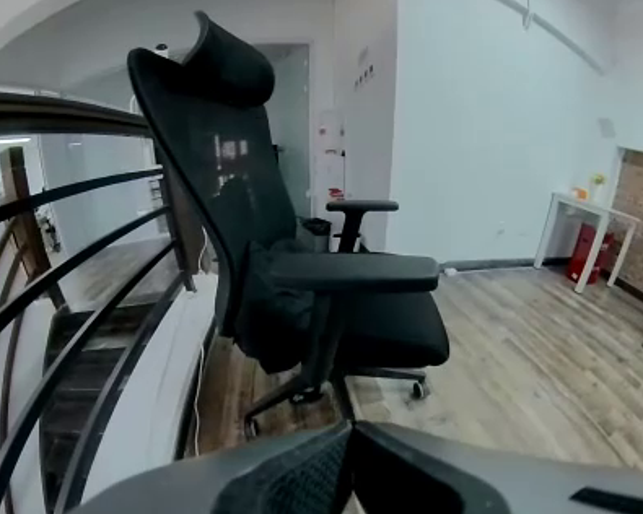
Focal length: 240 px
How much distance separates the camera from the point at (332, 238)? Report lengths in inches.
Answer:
Approximately 88.3 in
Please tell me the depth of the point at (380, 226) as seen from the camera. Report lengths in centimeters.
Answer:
Approximately 175.3 cm
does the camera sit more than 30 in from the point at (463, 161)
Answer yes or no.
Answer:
Yes
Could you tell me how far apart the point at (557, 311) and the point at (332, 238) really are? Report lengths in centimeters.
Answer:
Approximately 188.8 cm
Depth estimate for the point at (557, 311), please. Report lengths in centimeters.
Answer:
Approximately 121.5 cm
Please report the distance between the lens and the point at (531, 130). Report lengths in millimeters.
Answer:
Approximately 1471 mm
